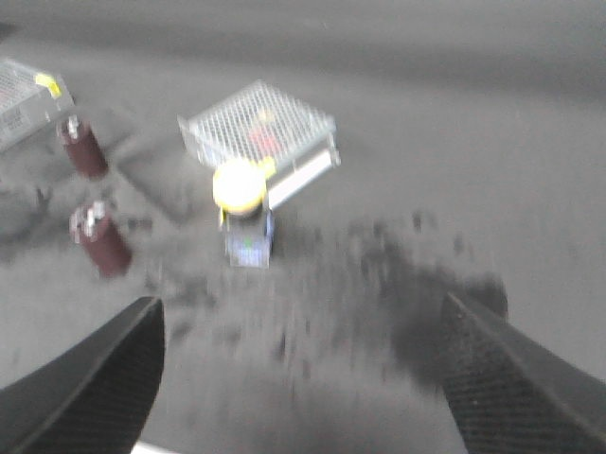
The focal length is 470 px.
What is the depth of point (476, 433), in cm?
9.2
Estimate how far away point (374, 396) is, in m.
0.307
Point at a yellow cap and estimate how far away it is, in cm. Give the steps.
Location: (239, 180)
Endpoints: (213, 186), (265, 186)
Apparent size = 265 - 213 = 52 px
Physical size ≈ 3.8 cm
Distance from the camera = focal length × physical size / apparent size = 470 × 3.8 / 52 = 34.3 cm
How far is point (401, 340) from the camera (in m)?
0.333
